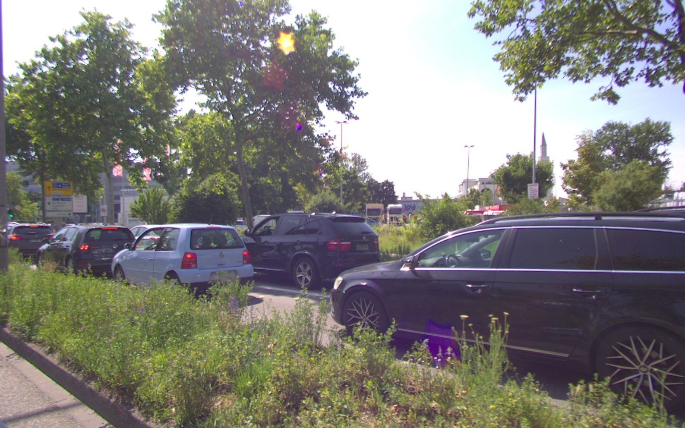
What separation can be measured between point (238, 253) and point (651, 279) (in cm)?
669

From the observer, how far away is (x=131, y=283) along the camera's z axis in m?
8.72

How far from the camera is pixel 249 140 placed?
1830cm

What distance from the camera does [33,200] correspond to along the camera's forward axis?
37621 millimetres

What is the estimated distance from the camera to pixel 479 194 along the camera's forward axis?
61253mm

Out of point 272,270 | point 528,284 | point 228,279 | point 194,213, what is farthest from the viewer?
point 194,213

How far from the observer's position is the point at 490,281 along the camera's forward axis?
4001 millimetres

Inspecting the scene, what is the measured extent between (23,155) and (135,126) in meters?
14.5

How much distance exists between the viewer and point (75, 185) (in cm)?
3630

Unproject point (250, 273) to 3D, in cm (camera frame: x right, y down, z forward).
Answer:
(-180, 115, 845)

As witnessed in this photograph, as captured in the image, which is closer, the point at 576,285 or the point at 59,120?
the point at 576,285

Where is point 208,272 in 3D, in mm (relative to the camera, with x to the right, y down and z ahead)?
(-2408, 1021, 7729)

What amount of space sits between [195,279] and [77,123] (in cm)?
2343

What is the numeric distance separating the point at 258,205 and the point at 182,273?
62562 mm

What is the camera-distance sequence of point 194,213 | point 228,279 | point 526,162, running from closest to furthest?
point 228,279
point 194,213
point 526,162

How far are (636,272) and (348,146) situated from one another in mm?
15889

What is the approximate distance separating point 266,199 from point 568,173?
2176 inches

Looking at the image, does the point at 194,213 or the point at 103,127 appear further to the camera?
the point at 194,213

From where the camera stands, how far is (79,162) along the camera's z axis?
3625cm

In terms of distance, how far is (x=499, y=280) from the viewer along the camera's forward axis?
3903mm

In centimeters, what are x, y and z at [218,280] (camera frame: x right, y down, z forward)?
(-229, 120, 791)

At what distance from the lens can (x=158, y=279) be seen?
793cm

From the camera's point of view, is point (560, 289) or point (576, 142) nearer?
point (560, 289)
